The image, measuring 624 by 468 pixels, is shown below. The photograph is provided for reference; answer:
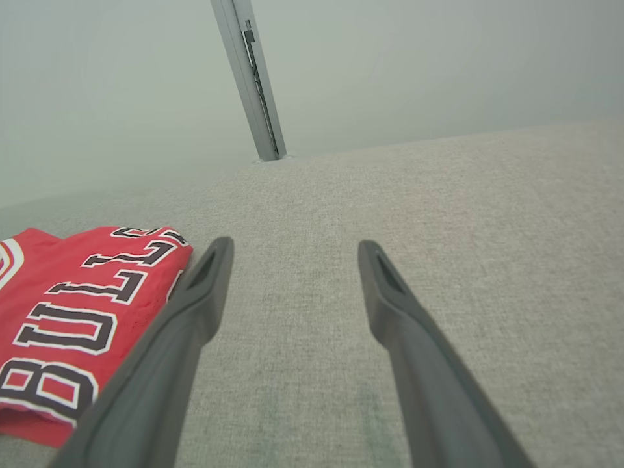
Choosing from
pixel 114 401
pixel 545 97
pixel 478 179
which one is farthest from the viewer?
pixel 545 97

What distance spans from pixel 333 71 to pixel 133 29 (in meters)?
0.379

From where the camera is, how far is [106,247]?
0.232 meters

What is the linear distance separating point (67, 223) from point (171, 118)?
380mm

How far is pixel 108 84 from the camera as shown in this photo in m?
0.628

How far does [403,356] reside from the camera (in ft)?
0.241

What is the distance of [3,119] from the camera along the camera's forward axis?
0.686 metres

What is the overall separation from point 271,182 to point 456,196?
185mm

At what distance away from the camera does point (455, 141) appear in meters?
0.364

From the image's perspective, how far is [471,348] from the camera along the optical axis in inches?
6.38

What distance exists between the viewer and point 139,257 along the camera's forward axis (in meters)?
0.221

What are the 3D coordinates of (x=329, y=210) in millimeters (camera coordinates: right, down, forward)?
(15, -20, 276)

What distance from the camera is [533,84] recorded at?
0.565 m

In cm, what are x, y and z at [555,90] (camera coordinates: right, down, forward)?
(42.9, -25.4, 56.6)

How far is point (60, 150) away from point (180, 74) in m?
0.379

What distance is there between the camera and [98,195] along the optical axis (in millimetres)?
430

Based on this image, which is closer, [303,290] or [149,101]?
[303,290]

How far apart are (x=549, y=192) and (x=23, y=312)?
1.212 feet

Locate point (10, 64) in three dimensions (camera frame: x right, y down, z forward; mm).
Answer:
(-630, -356, 611)

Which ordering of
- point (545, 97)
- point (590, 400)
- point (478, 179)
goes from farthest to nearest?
point (545, 97), point (478, 179), point (590, 400)

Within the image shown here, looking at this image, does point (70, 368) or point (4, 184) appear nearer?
point (70, 368)

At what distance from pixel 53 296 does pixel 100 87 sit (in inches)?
24.70

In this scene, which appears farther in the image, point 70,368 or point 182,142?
point 182,142
